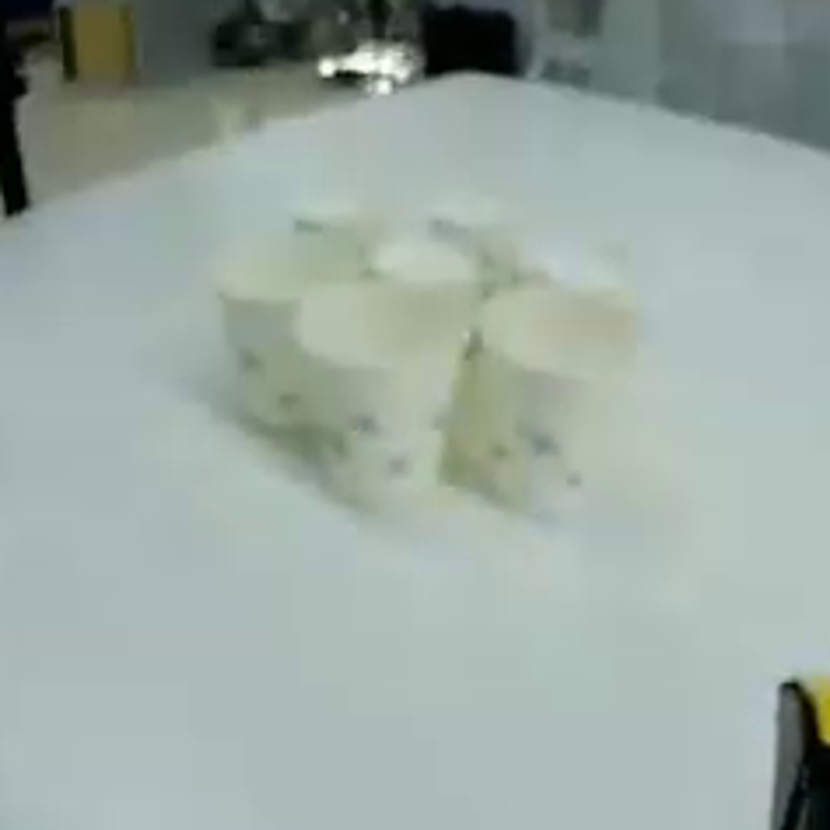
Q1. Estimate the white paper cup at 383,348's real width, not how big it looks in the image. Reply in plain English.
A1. roughly 5.8 cm

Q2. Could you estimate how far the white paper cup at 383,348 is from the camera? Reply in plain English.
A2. About 29.4 cm.

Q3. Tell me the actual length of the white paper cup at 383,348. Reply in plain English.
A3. Around 9.9 cm long.

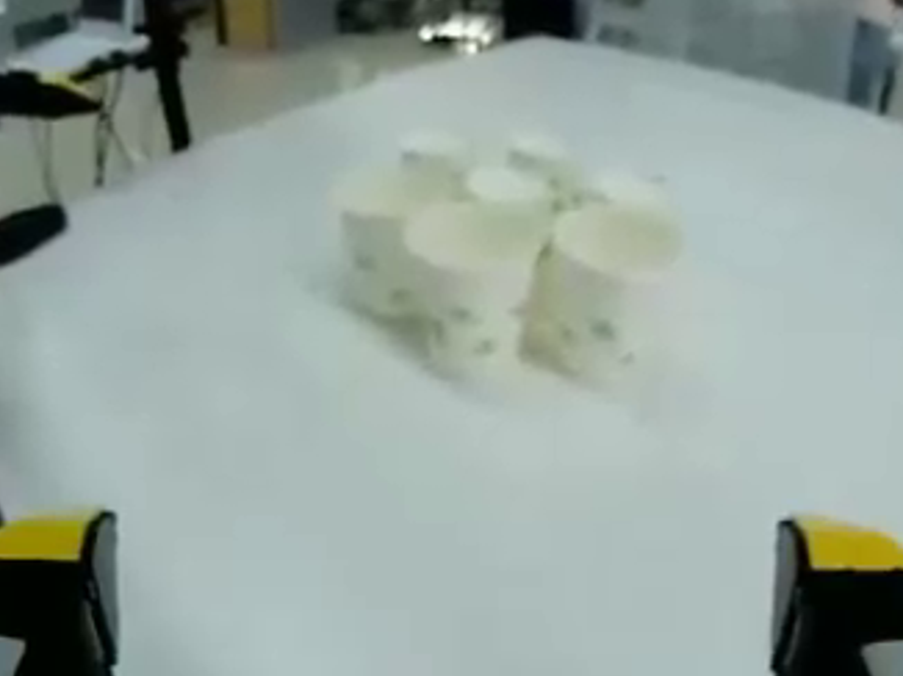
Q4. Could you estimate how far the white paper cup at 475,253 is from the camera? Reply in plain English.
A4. About 29.5 cm.

